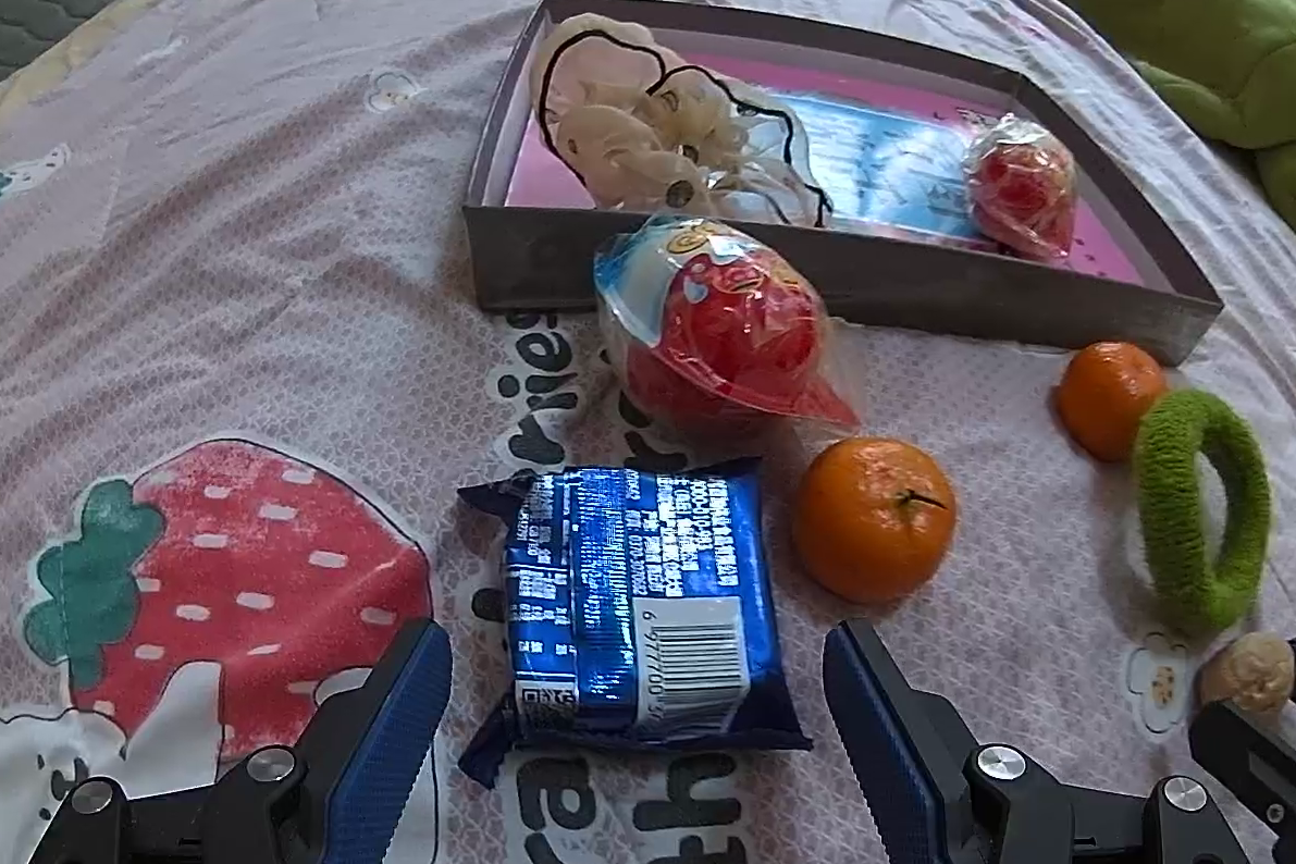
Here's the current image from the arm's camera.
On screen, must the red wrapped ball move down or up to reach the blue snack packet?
down
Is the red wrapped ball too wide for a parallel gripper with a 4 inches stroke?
no
